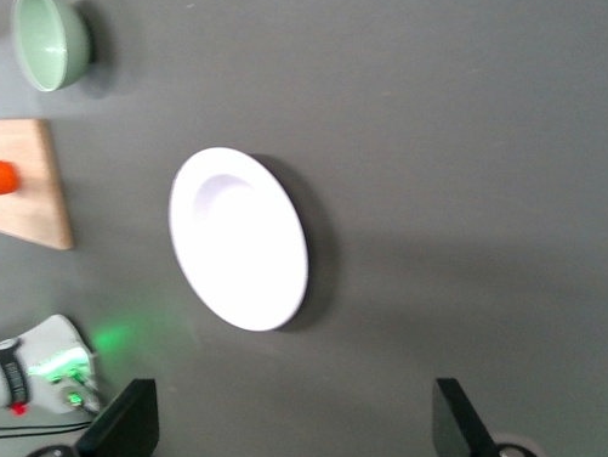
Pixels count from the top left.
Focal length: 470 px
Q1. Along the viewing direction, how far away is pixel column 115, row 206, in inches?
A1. Roughly 29.6 inches.

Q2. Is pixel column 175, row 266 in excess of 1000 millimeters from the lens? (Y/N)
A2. N

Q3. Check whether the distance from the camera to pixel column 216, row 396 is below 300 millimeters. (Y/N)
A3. N

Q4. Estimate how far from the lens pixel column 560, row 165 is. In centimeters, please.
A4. It's roughly 34.7 centimeters from the lens.

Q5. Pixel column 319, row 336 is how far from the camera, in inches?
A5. It's roughly 21.6 inches from the lens.

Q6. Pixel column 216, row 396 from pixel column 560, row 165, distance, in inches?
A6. My estimate is 23.0 inches.

